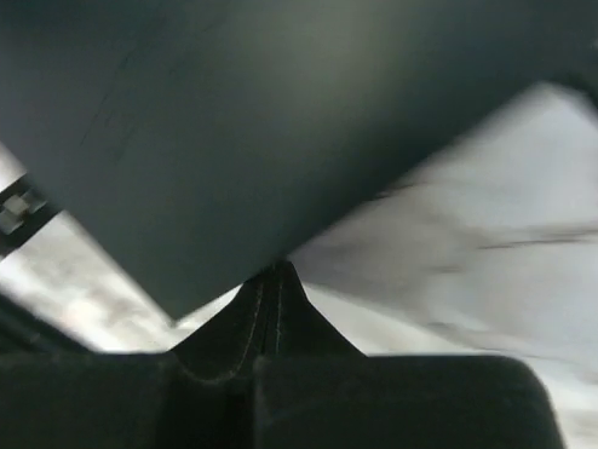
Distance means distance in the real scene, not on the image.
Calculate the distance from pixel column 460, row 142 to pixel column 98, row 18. 9.4 cm
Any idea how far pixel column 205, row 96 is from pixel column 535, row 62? 7.5 cm
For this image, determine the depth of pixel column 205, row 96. 11.8 cm
